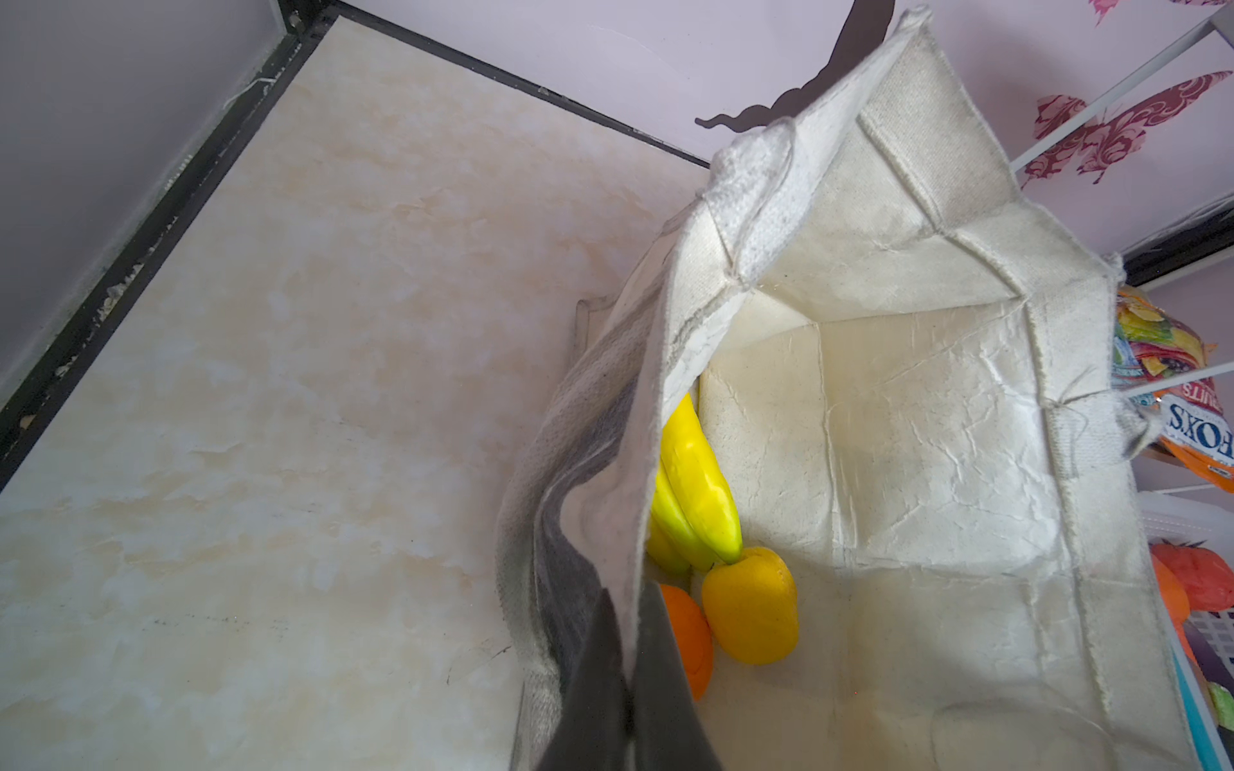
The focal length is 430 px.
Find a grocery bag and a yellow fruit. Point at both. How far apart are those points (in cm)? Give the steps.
Grocery bag: at (880, 311), depth: about 28.4 cm
Yellow fruit: at (747, 590), depth: about 27.1 cm
Offset across the image: about 18.9 cm
Depth offset = 28.4 - 27.1 = 1.3 cm
Total distance = sqrt(offset across the image^2 + depth offset^2) = sqrt(18.9^2 + 1.3^2) = 18.9 cm
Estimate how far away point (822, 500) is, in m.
0.338
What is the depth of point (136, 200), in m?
0.356
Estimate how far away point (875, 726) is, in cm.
25.1
